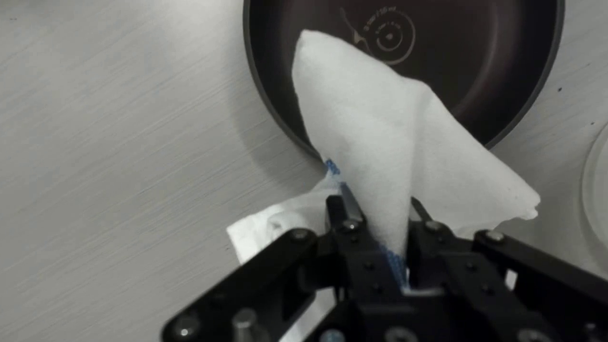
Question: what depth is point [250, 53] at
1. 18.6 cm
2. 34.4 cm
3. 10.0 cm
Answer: 2.

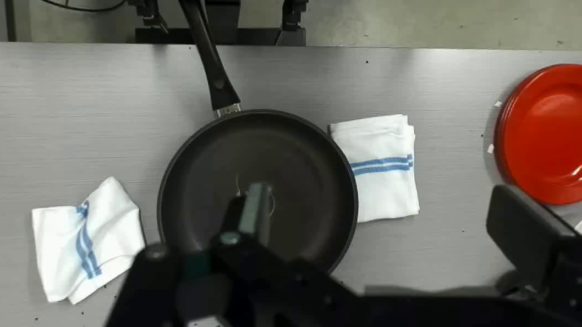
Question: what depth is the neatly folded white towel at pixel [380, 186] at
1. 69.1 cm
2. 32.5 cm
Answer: 1.

